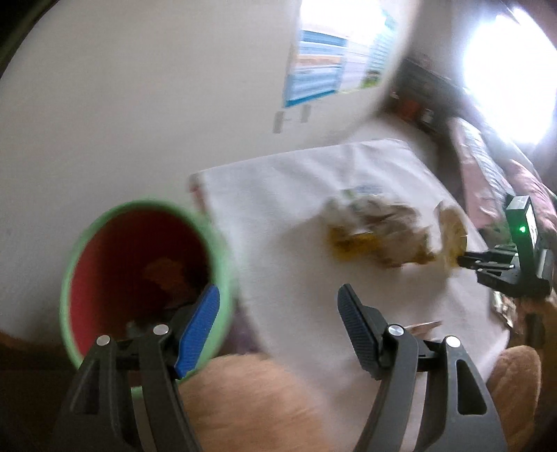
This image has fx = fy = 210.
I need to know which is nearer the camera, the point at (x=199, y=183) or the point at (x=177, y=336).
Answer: The point at (x=177, y=336)
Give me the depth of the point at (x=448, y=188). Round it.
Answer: Around 93 cm
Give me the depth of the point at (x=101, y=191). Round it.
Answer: Around 29 cm
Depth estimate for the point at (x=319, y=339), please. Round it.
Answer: Around 21 cm
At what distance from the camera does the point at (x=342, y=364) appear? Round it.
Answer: Around 19 cm
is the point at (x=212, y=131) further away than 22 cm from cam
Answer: Yes
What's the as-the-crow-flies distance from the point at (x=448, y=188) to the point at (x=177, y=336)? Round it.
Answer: Around 137 cm
